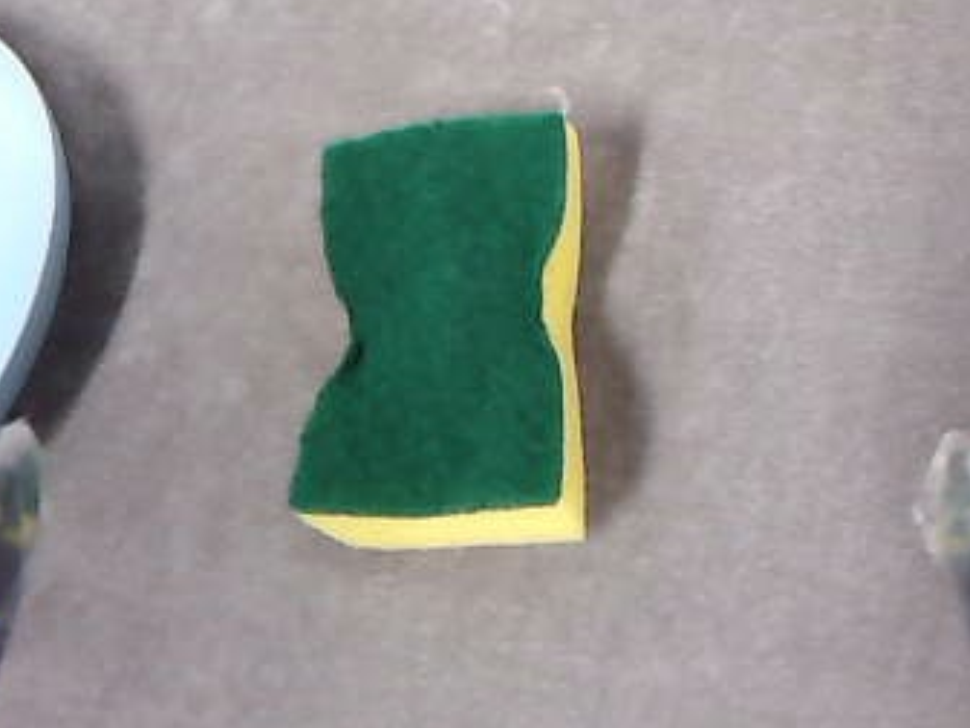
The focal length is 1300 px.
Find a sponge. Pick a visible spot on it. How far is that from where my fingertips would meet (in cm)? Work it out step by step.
Where the fingertips would meet: pixel (495, 472), depth ≈ 13.4 cm
Sponge: pixel (440, 322), depth ≈ 30.4 cm
Ahead = object depth − fingertip depth = 30.4 − 13.4 = 17.0 cm
Right of the fingertips ≈ -1.3 cm
Down from the fingertips ≈ -0.2 cm
Total distance = √(ahead² + right² + down²) = √(17.0² + (-1.3)² + (-0.2)²) = 17.1 cm
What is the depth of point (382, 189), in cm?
32.3
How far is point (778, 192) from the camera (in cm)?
32.6
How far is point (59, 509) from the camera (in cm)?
36.2
